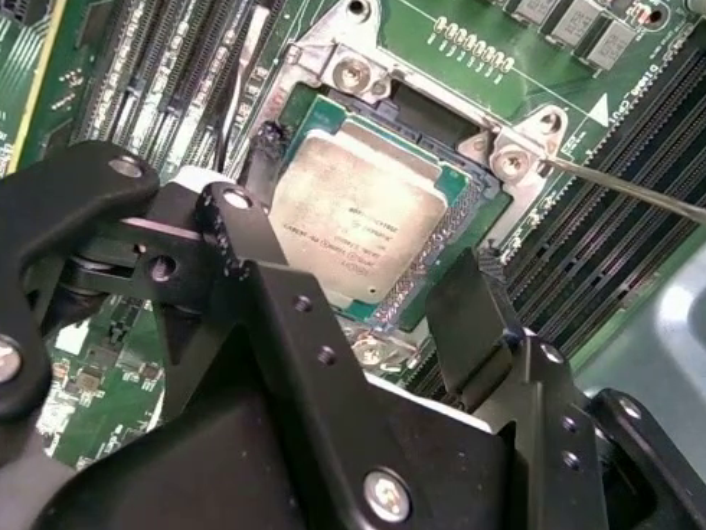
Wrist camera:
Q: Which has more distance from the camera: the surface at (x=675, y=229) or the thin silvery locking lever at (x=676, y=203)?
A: the surface at (x=675, y=229)
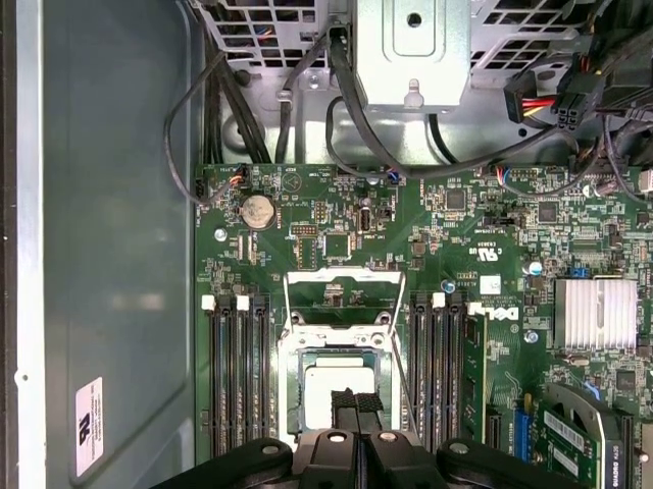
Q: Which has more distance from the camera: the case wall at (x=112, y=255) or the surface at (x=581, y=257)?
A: the surface at (x=581, y=257)
